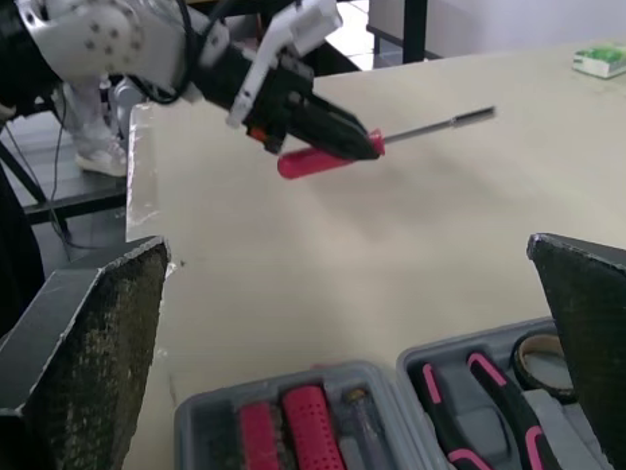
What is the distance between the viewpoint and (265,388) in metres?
0.287

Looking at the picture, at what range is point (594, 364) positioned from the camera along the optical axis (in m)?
0.083

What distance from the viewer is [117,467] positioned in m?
0.075

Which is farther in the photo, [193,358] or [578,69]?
[578,69]

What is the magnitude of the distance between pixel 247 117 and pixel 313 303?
0.462ft

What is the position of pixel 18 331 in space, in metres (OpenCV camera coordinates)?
(-0.036, 0.012, 0.062)

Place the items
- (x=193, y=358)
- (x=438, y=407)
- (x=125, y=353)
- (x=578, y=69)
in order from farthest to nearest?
(x=578, y=69) → (x=193, y=358) → (x=438, y=407) → (x=125, y=353)

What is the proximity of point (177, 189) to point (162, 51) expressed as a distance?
183 mm

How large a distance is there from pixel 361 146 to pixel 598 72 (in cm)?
50.2

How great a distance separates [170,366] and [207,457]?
0.269ft

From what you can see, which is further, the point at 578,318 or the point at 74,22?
the point at 74,22

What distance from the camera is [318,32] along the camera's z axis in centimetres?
36.1

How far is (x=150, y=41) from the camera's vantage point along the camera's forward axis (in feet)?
1.124

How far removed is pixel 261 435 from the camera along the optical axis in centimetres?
26.7

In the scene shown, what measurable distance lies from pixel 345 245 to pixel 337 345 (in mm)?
105

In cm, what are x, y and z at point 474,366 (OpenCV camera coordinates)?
(9.1, 7.4, 30.0)

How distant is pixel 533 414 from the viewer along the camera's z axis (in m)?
0.273

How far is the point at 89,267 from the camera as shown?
7.3 cm

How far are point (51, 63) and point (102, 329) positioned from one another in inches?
12.56

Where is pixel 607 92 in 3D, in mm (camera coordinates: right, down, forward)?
(384, -186, 685)

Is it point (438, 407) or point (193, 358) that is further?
point (193, 358)

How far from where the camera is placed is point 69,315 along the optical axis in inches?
2.50

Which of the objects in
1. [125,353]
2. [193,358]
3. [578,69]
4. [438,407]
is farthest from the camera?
[578,69]
